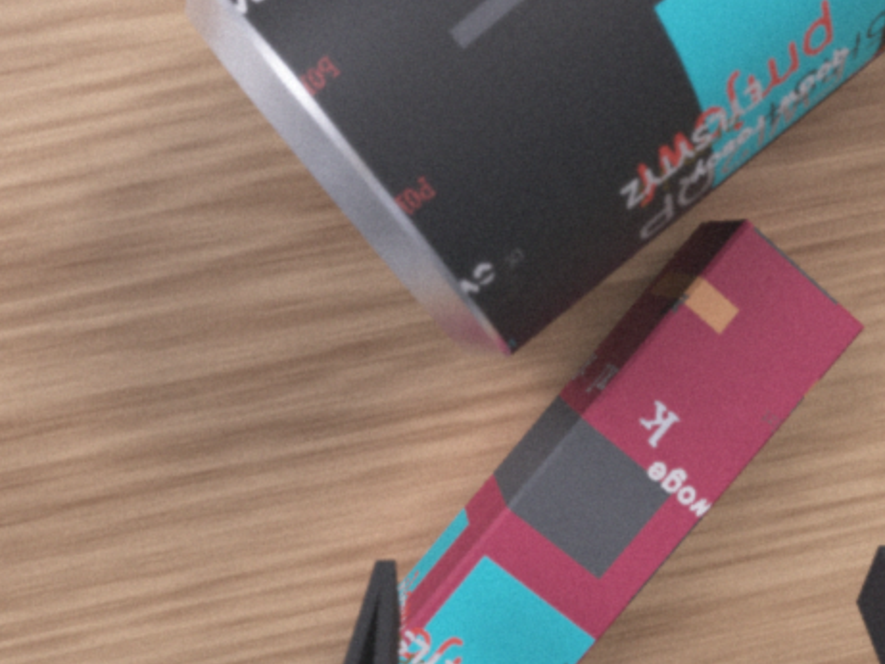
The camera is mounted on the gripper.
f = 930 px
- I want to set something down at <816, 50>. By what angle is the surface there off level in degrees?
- Approximately 49 deg.
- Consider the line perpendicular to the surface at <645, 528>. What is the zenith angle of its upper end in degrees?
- Approximately 0 deg.
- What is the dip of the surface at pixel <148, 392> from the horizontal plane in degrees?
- Approximately 0 deg.
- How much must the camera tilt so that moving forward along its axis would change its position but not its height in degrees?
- Approximately 84 deg.
